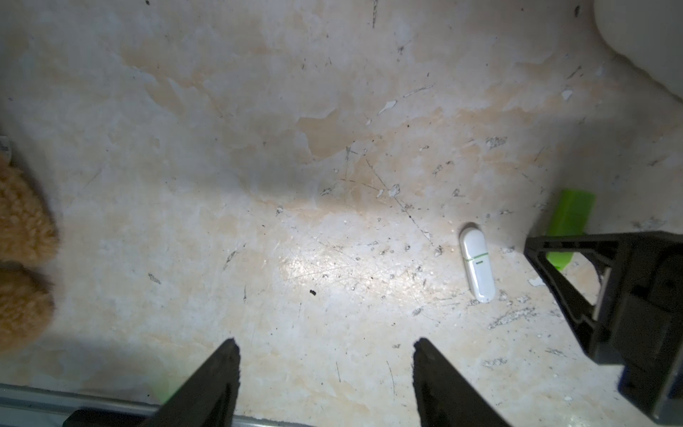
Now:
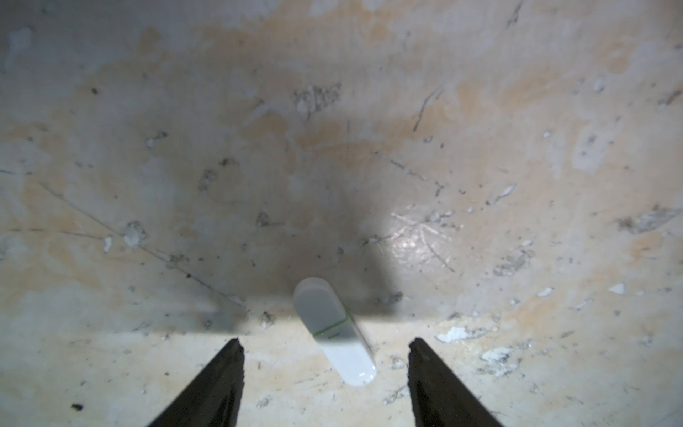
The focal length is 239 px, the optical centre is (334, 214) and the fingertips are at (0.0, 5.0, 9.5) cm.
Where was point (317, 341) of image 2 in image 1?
[467, 266]
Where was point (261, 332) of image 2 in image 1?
[433, 259]
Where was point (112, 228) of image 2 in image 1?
[385, 186]
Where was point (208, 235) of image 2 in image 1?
[427, 196]
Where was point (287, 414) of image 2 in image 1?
[428, 324]
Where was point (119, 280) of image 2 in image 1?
[375, 213]
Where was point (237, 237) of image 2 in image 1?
[441, 200]
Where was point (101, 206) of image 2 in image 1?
[386, 174]
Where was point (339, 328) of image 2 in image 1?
[483, 258]
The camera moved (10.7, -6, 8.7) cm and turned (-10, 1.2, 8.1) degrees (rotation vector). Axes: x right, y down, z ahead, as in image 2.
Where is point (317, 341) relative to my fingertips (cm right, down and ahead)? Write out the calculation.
Match in image 1: (467, 266)
Lens distortion: small
With the camera's turn undone = (467, 266) rotated by (10, -1.2, -8.1) degrees = (461, 205)
Shift in x = 461 - 317 = 144 px
Pixels from centre = 461 - 334 = 127 px
Depth = (focal length * move right - pixels from centre * move ahead) / shift = (239 * 10.7 - 127 * 8.7) / 144 = (2557.3 - 1104.9) / 144 = 1452.4 / 144 = 10.1 cm
Right of the camera ~ -0.7 cm
Down from the camera ~ 5.0 cm
Offset = (right, down, depth) - fingertips = (-0.7, 5.0, 10.1) - (0.0, 5.0, 9.5) = (-0.7, 0.0, 0.6) cm
Between the fingers? maybe
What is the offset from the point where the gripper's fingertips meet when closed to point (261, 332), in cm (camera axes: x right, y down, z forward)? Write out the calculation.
Match in image 1: (433, 259)
Lens distortion: small
With the camera's turn undone = (433, 259) rotated by (10, -1.2, -8.1) degrees = (428, 203)
Shift in x = 428 - 261 = 167 px
Pixels from centre = 428 - 334 = 94 px
Depth = (focal length * move right - pixels from centre * move ahead) / shift = (239 * 10.7 - 94 * 8.7) / 167 = (2557.3 - 817.8) / 167 = 1739.5 / 167 = 10.4 cm
Right of the camera ~ -3.2 cm
Down from the camera ~ 4.8 cm
Offset = (right, down, depth) - fingertips = (-3.2, 4.8, 10.4) - (0.0, 5.0, 9.5) = (-3.2, -0.2, 0.9) cm
Between the fingers? maybe
